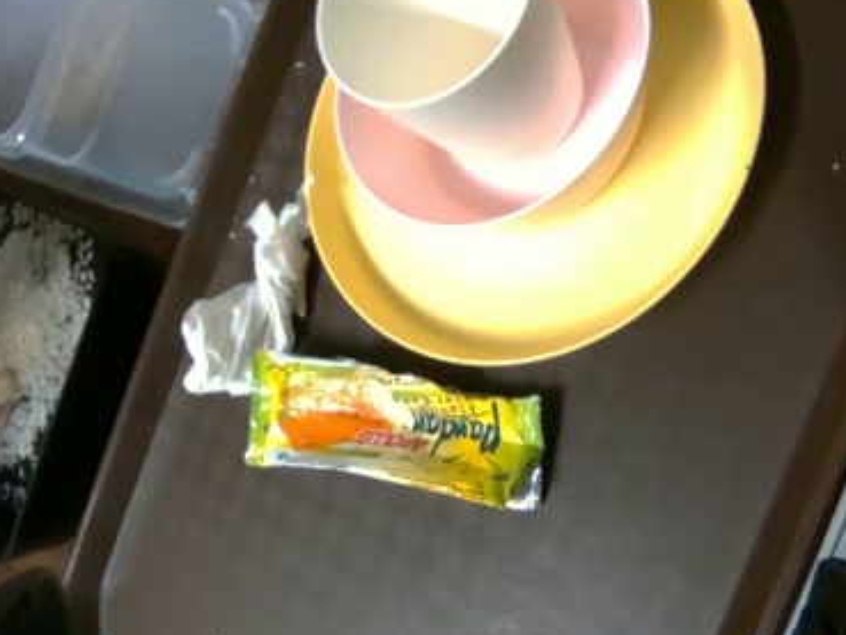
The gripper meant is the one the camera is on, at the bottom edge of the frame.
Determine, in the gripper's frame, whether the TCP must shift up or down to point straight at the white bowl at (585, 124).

up

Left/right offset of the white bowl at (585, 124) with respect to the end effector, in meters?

right by 0.055 m

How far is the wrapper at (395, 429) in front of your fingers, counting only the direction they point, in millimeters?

192 mm

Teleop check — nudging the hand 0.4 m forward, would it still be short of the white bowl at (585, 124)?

no

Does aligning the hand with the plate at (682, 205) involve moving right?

yes

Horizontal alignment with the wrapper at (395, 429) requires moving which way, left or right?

left

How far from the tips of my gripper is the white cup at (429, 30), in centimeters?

19.4 cm

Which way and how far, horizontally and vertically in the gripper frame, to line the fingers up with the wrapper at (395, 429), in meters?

left by 0.012 m and down by 0.081 m

